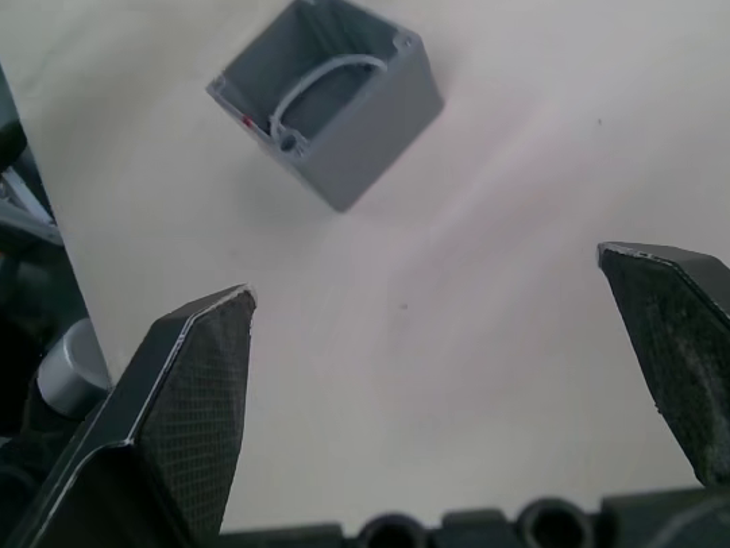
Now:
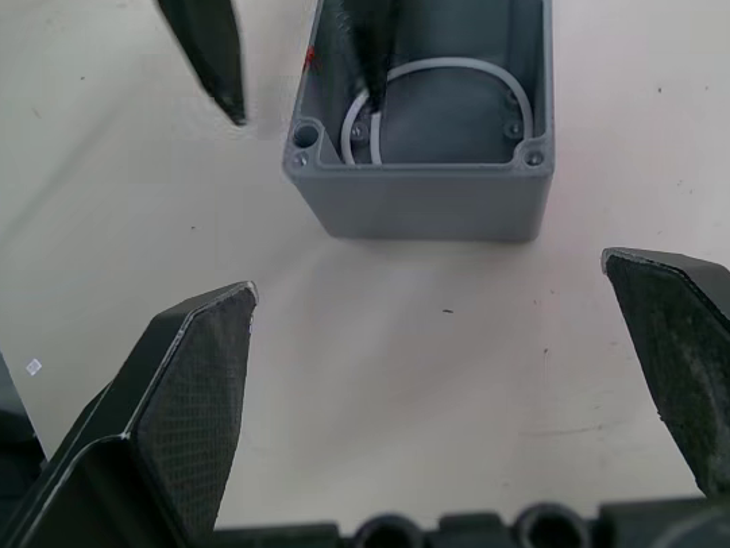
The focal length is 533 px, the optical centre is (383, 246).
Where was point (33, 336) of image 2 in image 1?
[100, 323]
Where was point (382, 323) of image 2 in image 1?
[340, 312]
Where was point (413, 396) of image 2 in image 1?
[357, 368]
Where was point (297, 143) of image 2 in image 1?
moved
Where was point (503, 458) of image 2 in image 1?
[419, 418]
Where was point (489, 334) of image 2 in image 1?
[420, 320]
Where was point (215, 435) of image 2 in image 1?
on the gripper
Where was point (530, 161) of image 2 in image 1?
moved
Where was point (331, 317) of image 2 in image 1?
[303, 308]
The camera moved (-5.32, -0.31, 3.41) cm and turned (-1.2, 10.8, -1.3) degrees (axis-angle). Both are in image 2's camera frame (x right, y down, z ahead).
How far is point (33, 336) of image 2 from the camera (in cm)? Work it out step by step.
Same point in image 1: (100, 323)
Lens distortion: small
With the camera's turn undone = (100, 323) rotated by (1.2, -10.8, 1.3) degrees = (-46, 313)
Parallax in x = -46 - 33 = -79 px
Pixels from centre = -46 - 383 = -429 px
Depth = (focal length * move right - pixels from centre * move ahead) / parallax = (533 * (-5.32) - (-429) * 3.41) / (-79) = (-2835.56 - (-1462.89)) / (-79) = -1372.67 / (-79) = 17.4 cm
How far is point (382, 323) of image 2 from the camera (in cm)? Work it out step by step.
Same point in image 1: (340, 312)
Lens distortion: small
With the camera's turn undone = (340, 312) rotated by (1.2, -10.8, 1.3) degrees = (235, 301)
Parallax in x = 235 - 382 = -147 px
Pixels from centre = 235 - 383 = -148 px
Depth = (focal length * move right - pixels from centre * move ahead) / parallax = (533 * (-5.32) - (-148) * 3.41) / (-147) = (-2835.56 - (-504.68)) / (-147) = -2330.88 / (-147) = 15.9 cm
